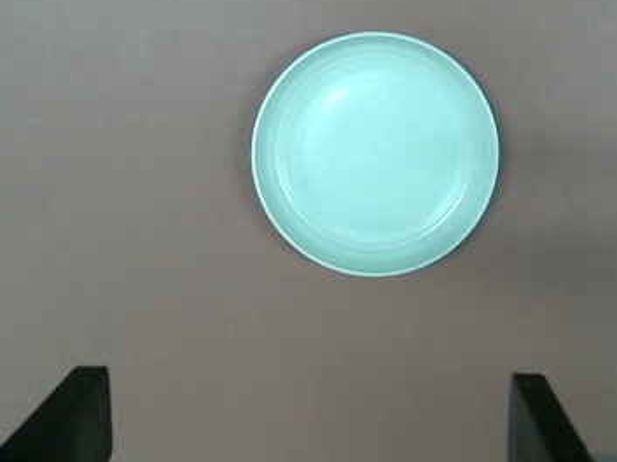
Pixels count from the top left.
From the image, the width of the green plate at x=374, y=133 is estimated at 19.9 centimeters.
